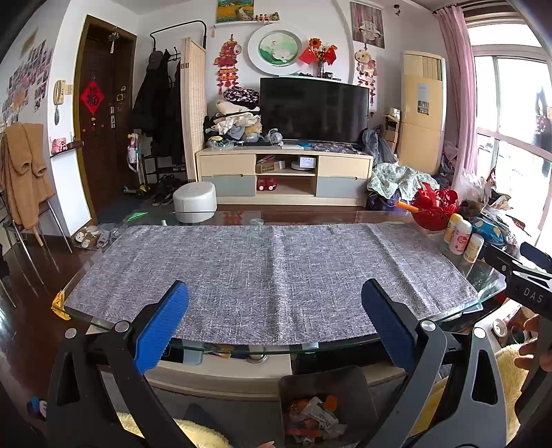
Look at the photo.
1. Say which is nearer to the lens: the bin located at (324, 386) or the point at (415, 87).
The bin located at (324, 386).
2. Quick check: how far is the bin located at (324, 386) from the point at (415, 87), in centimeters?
That's roughly 233.1 centimeters.
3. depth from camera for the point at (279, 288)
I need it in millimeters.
410 millimeters, roughly.
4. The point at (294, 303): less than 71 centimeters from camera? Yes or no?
yes
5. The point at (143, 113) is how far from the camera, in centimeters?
I'd say 164.2 centimeters.
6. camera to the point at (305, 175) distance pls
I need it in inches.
Maybe 67.9 inches.
